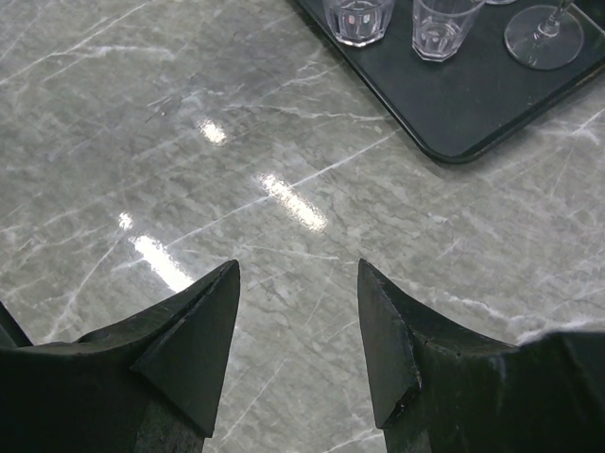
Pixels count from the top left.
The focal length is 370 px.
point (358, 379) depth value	0.318 m
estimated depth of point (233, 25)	0.416 m
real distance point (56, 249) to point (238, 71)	0.269 m
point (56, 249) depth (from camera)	0.381 m
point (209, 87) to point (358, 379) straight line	0.332 m
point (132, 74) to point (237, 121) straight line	0.144 m
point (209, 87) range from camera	0.402 m
